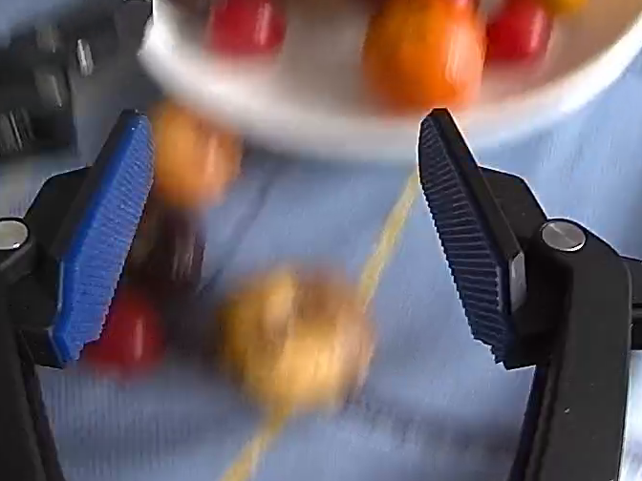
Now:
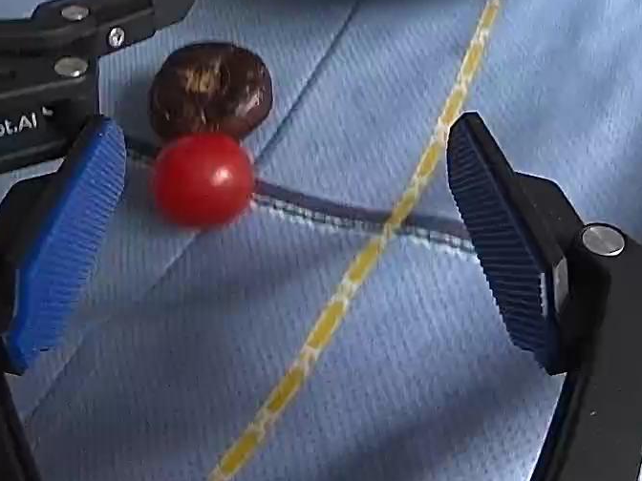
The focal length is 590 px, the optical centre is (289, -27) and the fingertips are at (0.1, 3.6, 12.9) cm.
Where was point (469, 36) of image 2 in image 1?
[391, 206]
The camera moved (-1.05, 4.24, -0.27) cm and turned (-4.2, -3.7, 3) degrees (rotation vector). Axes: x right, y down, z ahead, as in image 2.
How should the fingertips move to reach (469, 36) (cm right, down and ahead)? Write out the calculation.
Same point in image 1: (391, 206)
Lens distortion: too large to triangulate
Depth ≈ 20.1 cm
Right of the camera ≈ 6.4 cm
Down from the camera ≈ 2.2 cm
Offset = (right, down, depth) − fingertips = (6.4, 2.2, 20.1) − (0.1, 3.6, 12.9) = (6.3, -1.4, 7.2) cm
Would closing now pinch that exact spot? no
